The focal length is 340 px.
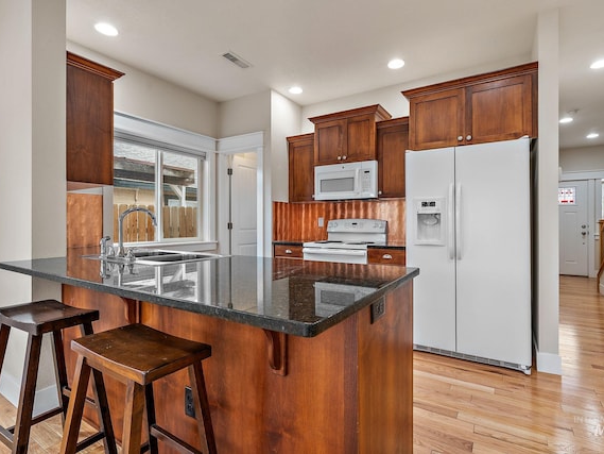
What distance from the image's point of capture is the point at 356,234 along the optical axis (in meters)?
4.13

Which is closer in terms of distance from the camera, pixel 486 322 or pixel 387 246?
pixel 486 322

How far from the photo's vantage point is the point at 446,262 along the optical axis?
290 centimetres

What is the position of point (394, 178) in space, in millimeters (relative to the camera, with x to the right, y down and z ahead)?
(1007, -533, 3687)

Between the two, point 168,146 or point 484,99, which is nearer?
point 484,99

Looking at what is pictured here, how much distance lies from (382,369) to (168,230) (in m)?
3.60

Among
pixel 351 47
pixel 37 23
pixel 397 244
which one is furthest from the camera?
pixel 397 244

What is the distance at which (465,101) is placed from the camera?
2.89 m

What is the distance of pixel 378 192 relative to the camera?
3766 millimetres

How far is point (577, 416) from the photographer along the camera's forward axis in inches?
77.3

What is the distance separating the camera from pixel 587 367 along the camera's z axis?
2.62 metres

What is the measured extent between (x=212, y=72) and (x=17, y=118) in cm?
206

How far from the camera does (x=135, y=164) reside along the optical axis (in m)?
3.91

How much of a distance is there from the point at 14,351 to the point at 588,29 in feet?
16.4

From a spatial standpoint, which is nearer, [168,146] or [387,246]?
[387,246]

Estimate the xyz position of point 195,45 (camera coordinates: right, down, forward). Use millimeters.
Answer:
(-993, -1702, 3221)

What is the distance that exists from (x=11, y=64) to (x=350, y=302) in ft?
8.90

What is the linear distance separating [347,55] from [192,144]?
2177mm

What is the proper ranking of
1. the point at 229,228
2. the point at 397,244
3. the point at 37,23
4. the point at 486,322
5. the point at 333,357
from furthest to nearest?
the point at 229,228 > the point at 397,244 > the point at 486,322 > the point at 37,23 > the point at 333,357

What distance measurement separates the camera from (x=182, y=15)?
2775 mm

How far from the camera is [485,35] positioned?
2.95 metres

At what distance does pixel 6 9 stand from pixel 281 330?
293 cm

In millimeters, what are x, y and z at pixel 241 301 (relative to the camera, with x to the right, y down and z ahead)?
(-177, 217, 1002)
